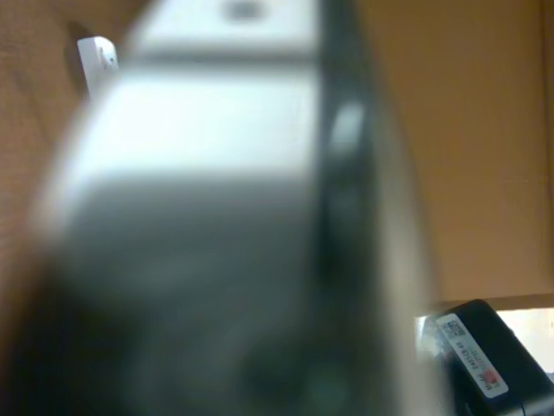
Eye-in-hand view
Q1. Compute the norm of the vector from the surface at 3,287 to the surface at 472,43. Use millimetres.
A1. It's about 899 mm.

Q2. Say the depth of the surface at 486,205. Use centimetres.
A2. Around 88.3 cm.

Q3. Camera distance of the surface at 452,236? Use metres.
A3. I'd say 0.899 m.

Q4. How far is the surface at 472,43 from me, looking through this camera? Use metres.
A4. Its depth is about 0.855 m.

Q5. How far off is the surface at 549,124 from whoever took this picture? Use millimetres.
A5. 848 mm from the camera.

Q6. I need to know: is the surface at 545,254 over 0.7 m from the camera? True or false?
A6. True.

